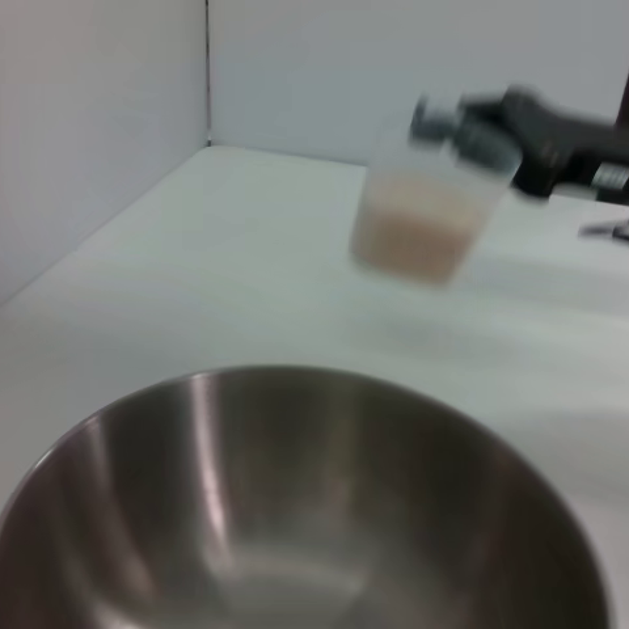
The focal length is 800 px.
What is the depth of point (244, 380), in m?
0.384
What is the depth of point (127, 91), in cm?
68.7
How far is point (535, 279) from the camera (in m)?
0.623
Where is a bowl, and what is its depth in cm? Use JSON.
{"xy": [249, 497], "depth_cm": 39.1}
